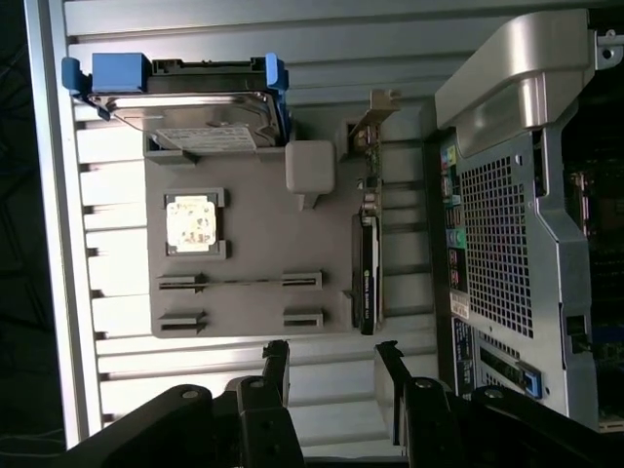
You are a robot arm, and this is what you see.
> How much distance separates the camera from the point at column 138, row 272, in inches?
around 14.3 in
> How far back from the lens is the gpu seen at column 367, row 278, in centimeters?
around 28.4 cm
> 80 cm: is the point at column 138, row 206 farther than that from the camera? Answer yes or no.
no
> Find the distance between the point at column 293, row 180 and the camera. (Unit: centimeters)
around 21.9 cm
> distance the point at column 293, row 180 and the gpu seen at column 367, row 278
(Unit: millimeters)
around 103 mm
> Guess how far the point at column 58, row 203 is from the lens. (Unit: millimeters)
around 359 mm
